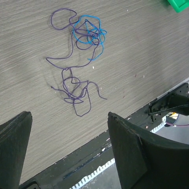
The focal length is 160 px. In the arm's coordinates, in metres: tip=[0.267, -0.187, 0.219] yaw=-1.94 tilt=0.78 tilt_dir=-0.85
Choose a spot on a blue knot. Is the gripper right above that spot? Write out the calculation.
Blue knot: pixel (89, 32)
Spot straight below the gripper: (30, 86)
Gap right in the picture ≈ 0.139 m
Gap up in the picture ≈ 0.120 m
Picture right, in the arm's axes = (cos(yaw), sin(yaw)) = (cos(-1.94), sin(-1.94)) = (-0.361, -0.933)
Picture up, in the arm's axes = (-sin(yaw), cos(yaw)) = (0.933, -0.361)
Move = gap right * picture right + gap up * picture up = 0.139 * (-0.361, -0.933) + 0.120 * (0.933, -0.361) = (0.062, -0.173) m
Target = tip + move = (0.267, -0.187) + (0.062, -0.173) = (0.329, -0.360) m
Length of the move = sqrt(0.062^2 + (-0.173)^2) = 0.184 m
Lined up (within 0.02 m)? 0.184 >= 0.02, so no
